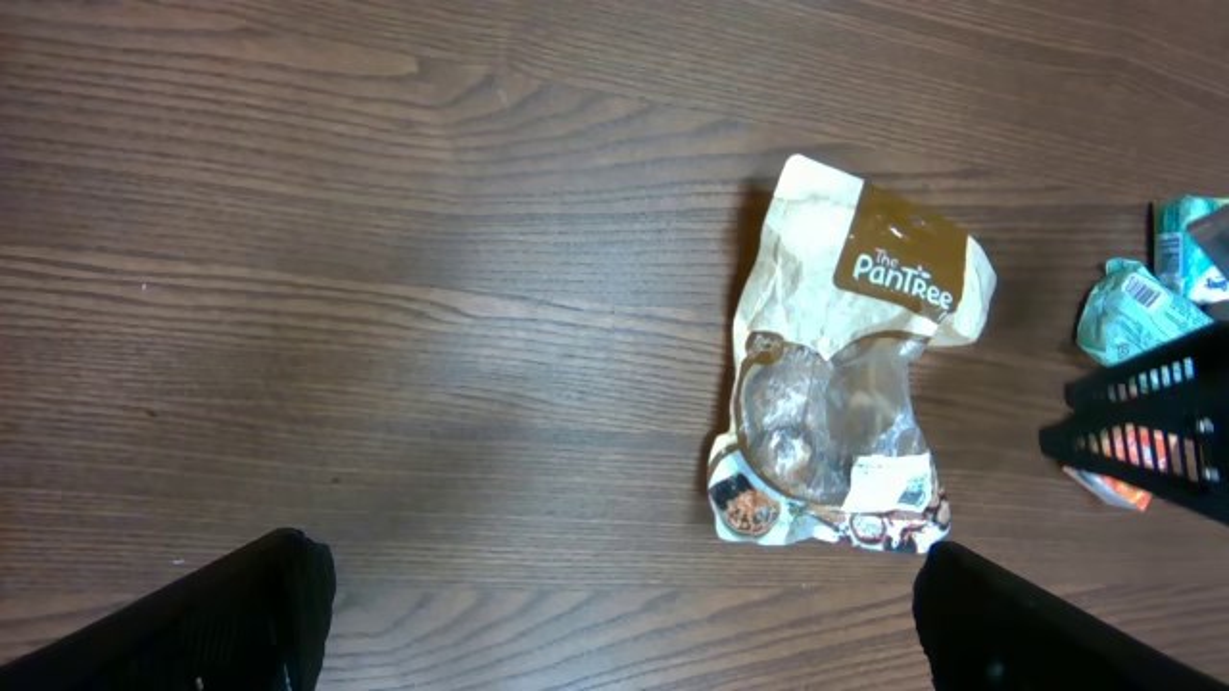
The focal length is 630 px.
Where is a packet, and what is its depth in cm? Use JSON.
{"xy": [868, 286], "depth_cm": 32.6}
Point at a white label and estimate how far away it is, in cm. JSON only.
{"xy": [890, 478], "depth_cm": 34.5}
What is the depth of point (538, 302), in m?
0.346
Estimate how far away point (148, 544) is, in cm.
29.9
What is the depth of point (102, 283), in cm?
29.4
